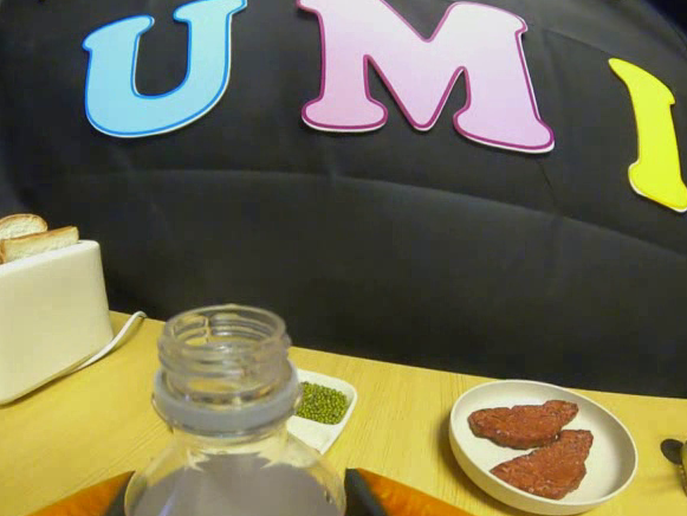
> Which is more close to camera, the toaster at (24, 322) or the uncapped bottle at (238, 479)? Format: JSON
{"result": "uncapped bottle"}
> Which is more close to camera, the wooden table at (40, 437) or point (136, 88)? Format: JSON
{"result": "wooden table at (40, 437)"}
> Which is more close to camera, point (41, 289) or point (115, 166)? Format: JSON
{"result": "point (41, 289)"}
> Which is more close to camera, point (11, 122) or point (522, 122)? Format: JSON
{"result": "point (522, 122)"}
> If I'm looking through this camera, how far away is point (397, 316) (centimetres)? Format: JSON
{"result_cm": 52.7}
